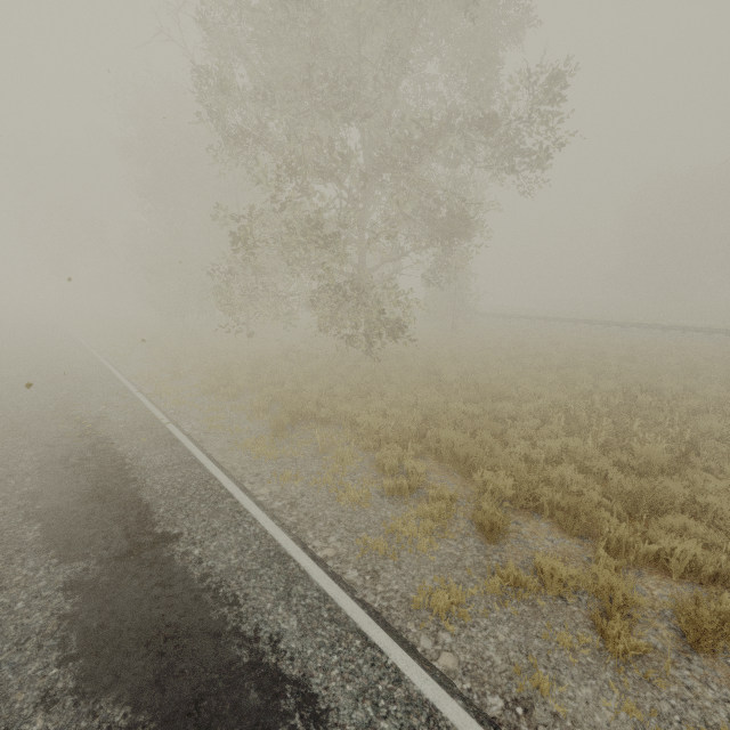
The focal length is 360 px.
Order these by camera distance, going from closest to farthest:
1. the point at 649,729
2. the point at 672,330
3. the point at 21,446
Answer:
the point at 649,729, the point at 21,446, the point at 672,330

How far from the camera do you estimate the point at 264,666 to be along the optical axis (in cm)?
343

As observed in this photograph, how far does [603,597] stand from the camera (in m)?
4.13

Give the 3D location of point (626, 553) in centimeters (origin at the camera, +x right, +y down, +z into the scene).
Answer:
(363, 262, 507)

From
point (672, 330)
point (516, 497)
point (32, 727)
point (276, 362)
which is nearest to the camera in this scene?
point (32, 727)

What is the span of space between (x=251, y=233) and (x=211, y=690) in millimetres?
9751

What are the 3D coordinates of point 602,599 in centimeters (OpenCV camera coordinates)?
(278, 274, 426)

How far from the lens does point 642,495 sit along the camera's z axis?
6.07 m

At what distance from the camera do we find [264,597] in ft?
13.8

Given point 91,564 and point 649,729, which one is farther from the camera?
point 91,564

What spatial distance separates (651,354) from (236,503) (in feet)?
62.8

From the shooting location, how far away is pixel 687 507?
19.8 feet

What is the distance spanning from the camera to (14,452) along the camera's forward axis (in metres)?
7.50

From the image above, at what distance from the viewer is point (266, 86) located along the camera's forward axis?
9734 mm

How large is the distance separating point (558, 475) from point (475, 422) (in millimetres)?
2639

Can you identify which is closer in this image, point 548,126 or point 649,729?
point 649,729

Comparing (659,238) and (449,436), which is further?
(659,238)

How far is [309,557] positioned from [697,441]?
8.81 meters

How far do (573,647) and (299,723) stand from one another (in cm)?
285

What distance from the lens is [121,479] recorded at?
259 inches
